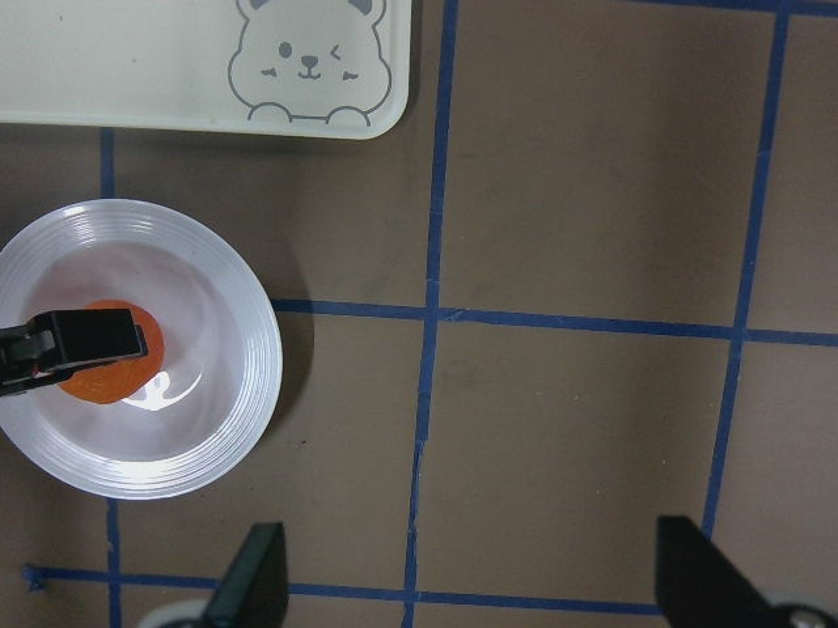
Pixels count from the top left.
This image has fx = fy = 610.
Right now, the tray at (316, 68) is thirty-seven centimetres from the gripper tips.
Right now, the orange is thirty-four centimetres from the gripper tips.
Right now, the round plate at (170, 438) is thirty-seven centimetres from the gripper tips.
